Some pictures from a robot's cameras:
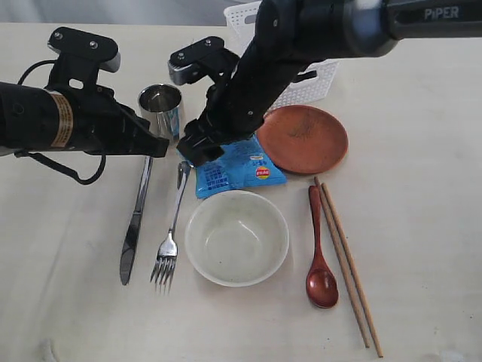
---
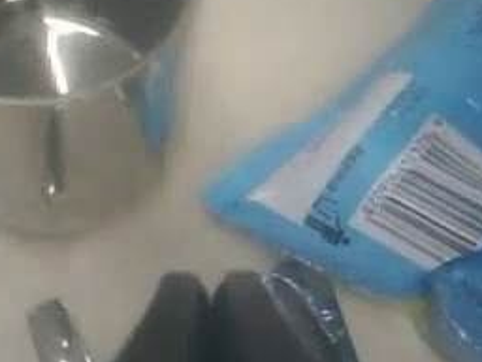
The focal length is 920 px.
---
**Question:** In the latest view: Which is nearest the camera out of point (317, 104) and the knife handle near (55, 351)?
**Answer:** The knife handle near (55, 351), it seems.

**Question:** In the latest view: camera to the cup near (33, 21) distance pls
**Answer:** Depth: 23.3 cm.

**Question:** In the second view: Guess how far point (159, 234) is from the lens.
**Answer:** I'd say 23.7 cm.

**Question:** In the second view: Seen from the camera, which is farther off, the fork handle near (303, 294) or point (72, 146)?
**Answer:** Looks like the fork handle near (303, 294).

